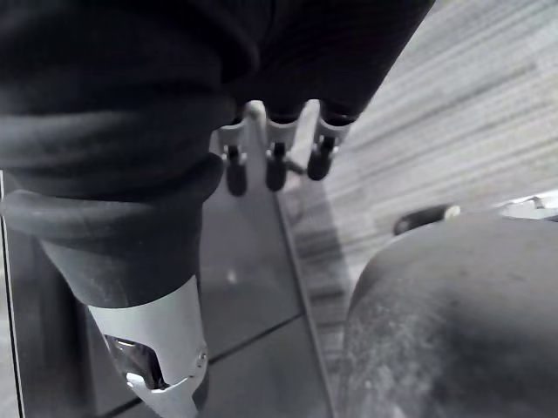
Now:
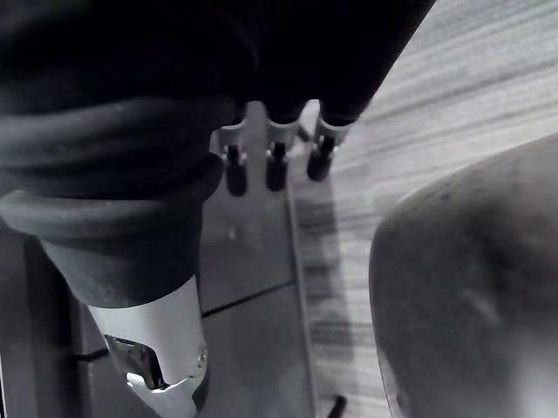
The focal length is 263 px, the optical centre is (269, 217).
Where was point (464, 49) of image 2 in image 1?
[435, 71]
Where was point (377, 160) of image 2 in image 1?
[370, 183]
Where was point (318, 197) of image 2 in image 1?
[319, 224]
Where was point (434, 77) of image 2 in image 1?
[412, 100]
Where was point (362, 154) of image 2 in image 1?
[355, 179]
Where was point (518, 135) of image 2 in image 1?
[503, 143]
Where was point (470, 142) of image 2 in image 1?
[457, 155]
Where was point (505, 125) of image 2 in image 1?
[488, 136]
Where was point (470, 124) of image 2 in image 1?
[454, 139]
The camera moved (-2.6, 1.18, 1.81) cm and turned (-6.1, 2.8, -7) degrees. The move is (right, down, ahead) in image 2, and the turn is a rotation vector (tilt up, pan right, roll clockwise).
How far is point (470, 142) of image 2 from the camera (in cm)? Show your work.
In image 1: (457, 155)
Lens distortion: small
With the camera's turn undone = (457, 155) rotated by (6.1, -2.8, 7) degrees = (450, 150)
Parallax in x = 450 - 470 = -20 px
Pixels from centre = 450 - 269 = 181 px
Depth = (focal length × move right - pixels from centre × move ahead) / parallax = (263 × (-2.6) - 181 × 1.81) / (-20) = (-683.8 - 327.61) / (-20) = -1011.41 / (-20) = 50.6 cm
